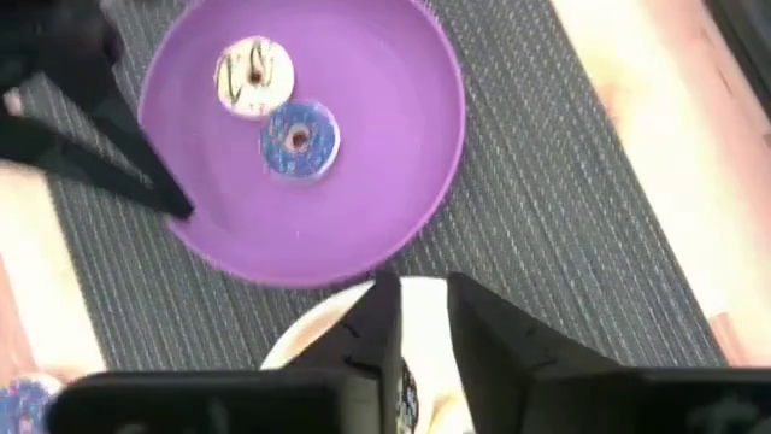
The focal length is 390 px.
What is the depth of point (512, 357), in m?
0.06
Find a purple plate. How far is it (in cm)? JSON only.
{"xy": [287, 234], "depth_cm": 23.7}
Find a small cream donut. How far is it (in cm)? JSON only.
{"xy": [255, 68], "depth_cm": 23.5}
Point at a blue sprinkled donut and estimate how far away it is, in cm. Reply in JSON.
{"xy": [301, 132], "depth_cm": 23.2}
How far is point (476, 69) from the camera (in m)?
0.24
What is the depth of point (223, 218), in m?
0.24
